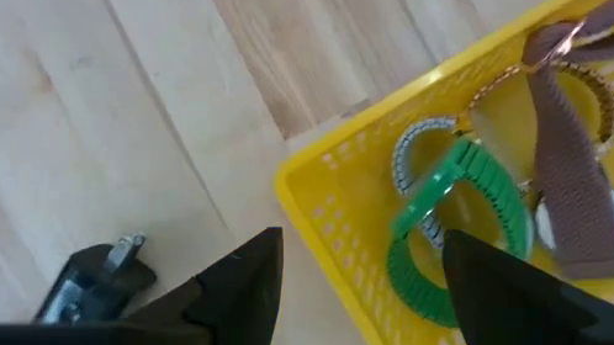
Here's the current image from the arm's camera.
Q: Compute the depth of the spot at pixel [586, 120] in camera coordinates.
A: About 169 millimetres.
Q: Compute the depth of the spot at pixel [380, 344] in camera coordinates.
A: About 131 millimetres.
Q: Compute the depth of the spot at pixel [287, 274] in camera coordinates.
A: About 193 millimetres.
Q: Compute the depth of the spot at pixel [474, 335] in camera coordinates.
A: About 86 millimetres.
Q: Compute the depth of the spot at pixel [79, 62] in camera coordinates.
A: About 199 millimetres.
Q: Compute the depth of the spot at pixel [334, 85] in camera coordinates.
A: About 188 millimetres.
